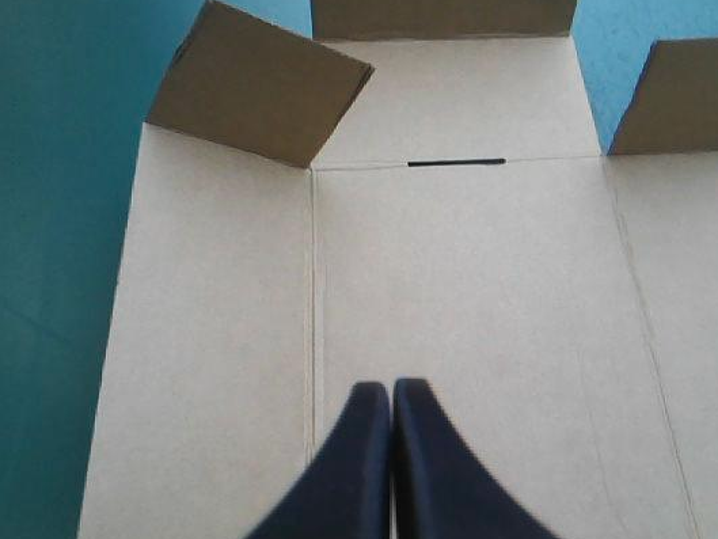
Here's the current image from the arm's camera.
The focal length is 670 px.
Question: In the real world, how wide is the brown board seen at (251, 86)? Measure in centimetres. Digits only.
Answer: 9.2

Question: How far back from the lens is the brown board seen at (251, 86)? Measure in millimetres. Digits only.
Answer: 363

